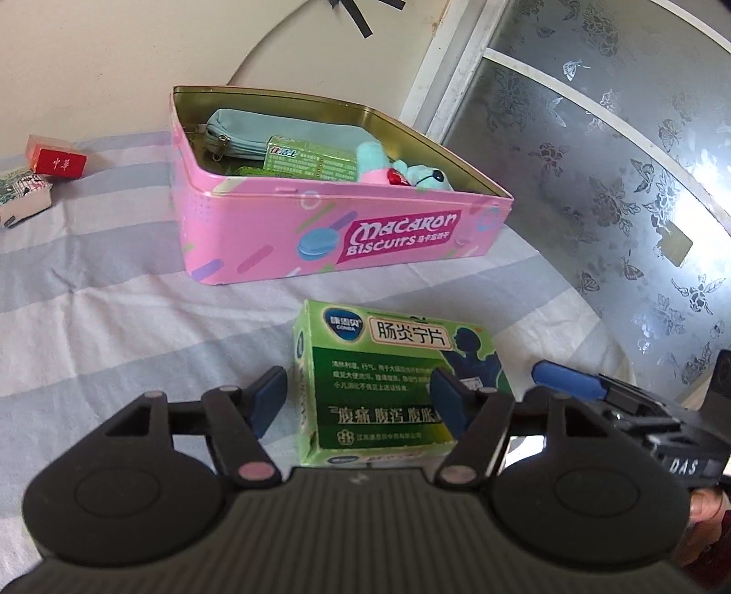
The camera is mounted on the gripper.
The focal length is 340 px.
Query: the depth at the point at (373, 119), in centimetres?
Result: 47.5cm.
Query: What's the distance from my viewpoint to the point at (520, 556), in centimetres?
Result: 3.8cm.
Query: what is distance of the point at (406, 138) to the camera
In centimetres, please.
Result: 43.1cm.
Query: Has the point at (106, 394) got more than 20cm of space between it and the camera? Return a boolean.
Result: False
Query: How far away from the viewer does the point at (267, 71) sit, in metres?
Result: 0.410m.
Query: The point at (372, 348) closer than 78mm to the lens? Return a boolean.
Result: False
